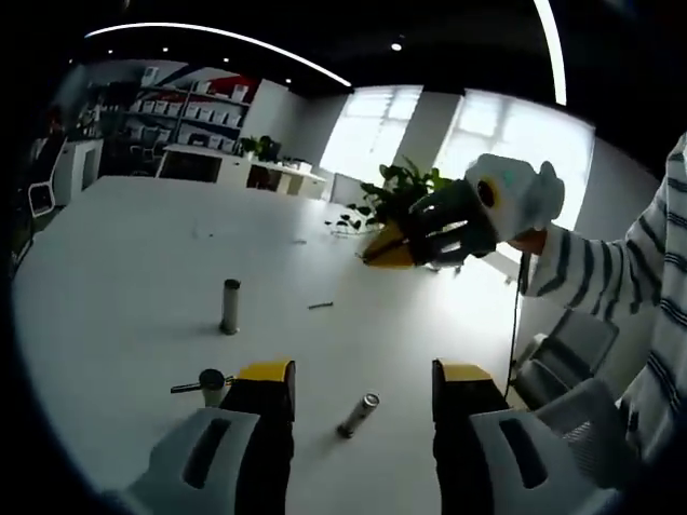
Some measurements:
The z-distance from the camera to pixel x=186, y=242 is 38 cm.
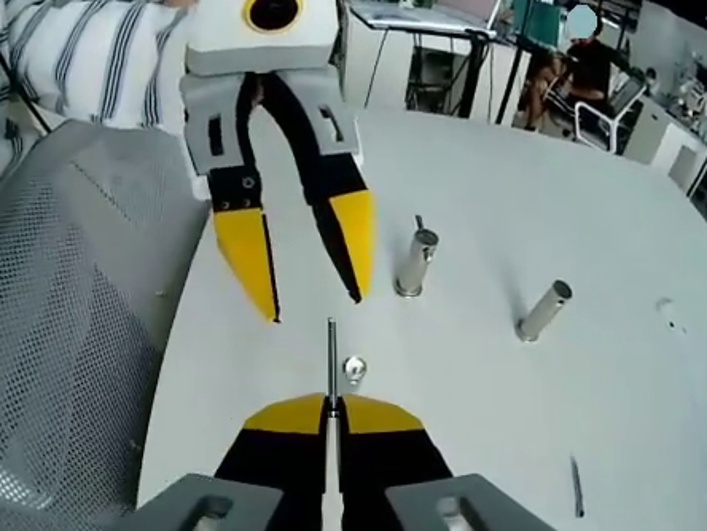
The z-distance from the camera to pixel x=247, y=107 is 16 cm.
